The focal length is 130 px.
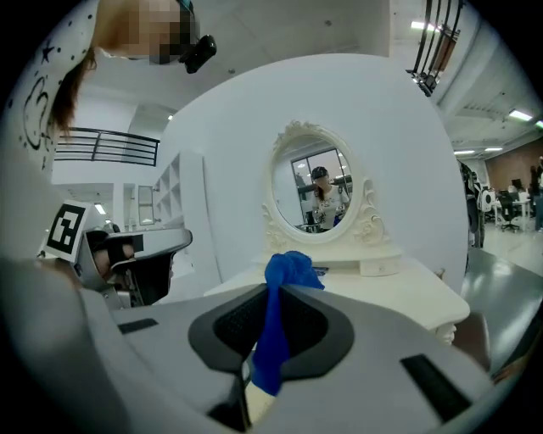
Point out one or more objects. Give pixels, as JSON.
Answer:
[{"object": "cloth", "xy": [284, 269]}]

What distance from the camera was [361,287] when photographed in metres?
0.381

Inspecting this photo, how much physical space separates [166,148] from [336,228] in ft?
10.091

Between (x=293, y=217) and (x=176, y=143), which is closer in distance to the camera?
(x=293, y=217)

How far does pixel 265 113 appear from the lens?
75.6 centimetres

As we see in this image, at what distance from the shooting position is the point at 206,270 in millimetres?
1042

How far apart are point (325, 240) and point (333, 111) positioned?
71.2 cm

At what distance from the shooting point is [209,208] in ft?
3.712

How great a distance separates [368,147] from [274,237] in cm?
70.5

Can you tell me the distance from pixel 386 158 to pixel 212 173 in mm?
1278

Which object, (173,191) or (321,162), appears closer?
(321,162)

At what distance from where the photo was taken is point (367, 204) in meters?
0.513

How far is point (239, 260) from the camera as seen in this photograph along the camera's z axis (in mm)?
968

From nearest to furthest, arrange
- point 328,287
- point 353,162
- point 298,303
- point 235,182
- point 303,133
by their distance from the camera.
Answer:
point 298,303 → point 328,287 → point 353,162 → point 303,133 → point 235,182

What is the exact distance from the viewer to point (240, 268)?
3.186 feet

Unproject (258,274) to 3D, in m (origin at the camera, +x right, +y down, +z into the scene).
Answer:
(-0.092, 0.318, 0.717)

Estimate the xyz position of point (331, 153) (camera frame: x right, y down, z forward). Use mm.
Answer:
(305, -353, 605)

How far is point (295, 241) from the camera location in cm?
70.3
